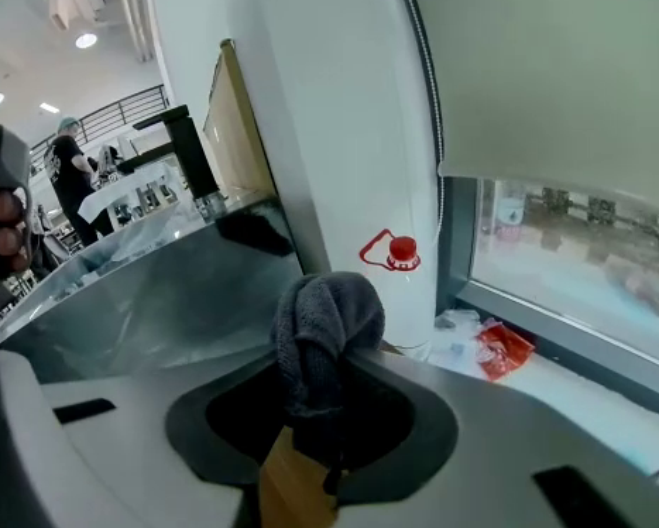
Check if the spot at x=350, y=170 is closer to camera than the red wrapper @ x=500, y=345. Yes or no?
Yes
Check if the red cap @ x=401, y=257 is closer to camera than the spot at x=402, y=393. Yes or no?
No
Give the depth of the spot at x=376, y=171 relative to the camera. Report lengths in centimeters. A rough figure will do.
25 centimeters
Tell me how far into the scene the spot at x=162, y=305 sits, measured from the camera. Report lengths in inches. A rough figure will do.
6 inches
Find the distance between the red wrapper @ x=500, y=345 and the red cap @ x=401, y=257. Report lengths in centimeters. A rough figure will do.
37 centimeters
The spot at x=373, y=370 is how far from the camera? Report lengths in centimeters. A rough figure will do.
9 centimeters
